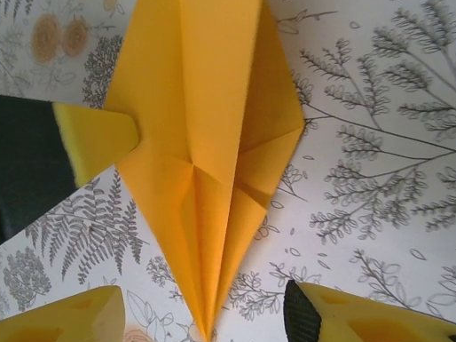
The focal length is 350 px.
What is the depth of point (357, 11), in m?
0.148
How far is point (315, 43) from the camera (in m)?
0.159
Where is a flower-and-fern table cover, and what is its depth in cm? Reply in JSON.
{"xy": [375, 216], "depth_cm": 14.4}
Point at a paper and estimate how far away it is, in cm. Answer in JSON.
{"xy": [202, 83], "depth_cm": 15.0}
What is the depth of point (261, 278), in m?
0.174
